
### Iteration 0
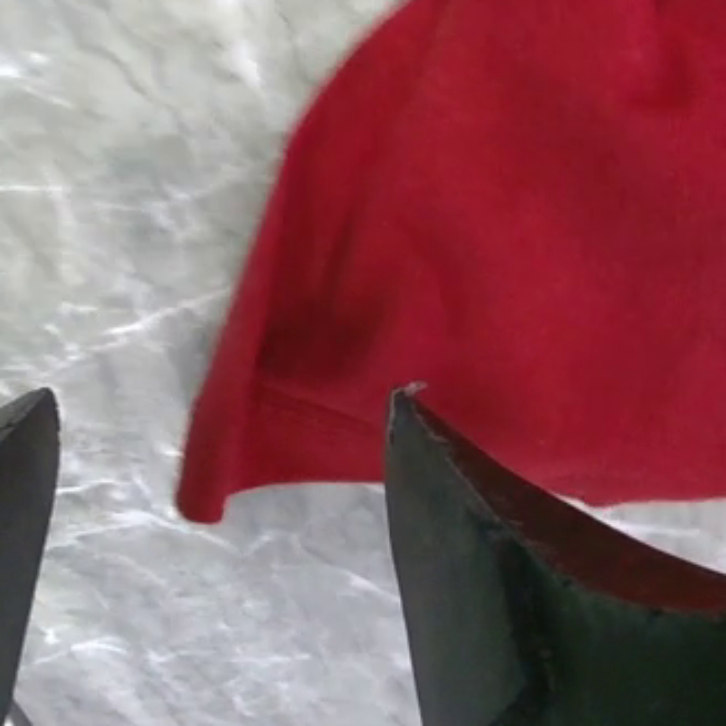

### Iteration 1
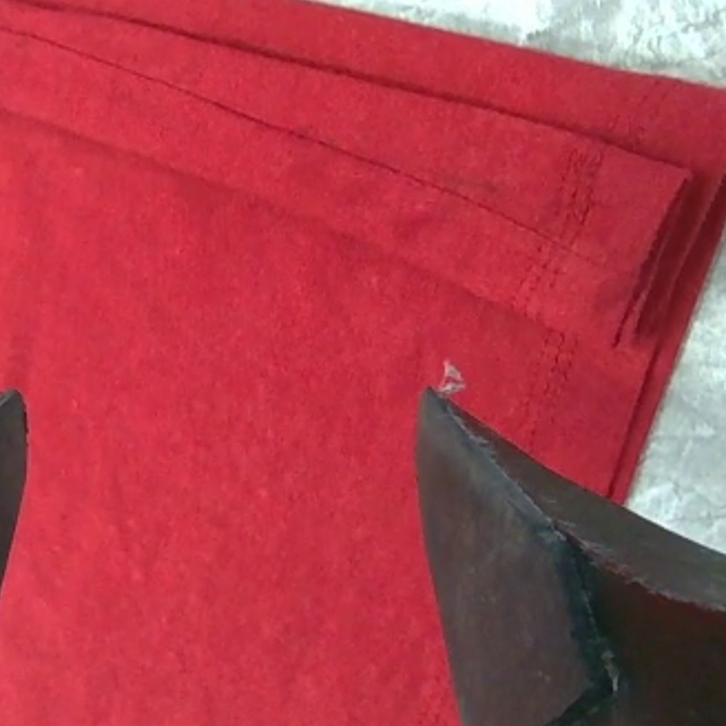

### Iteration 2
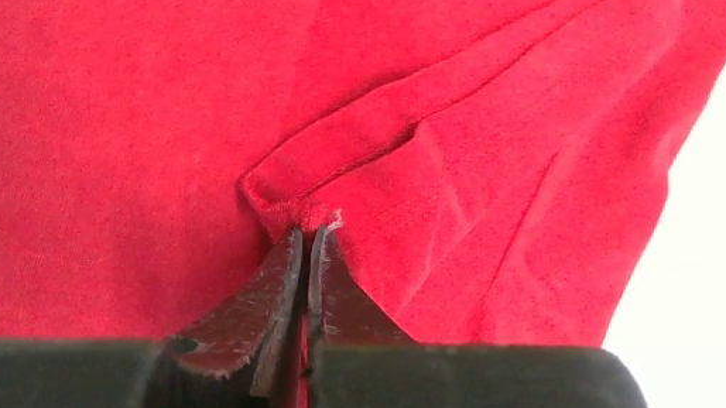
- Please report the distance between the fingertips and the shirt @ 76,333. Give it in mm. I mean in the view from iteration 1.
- The straight-line distance between the gripper tips and the shirt @ 76,333 is 157 mm.
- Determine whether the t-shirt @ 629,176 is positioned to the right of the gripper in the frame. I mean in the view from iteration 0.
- Yes.
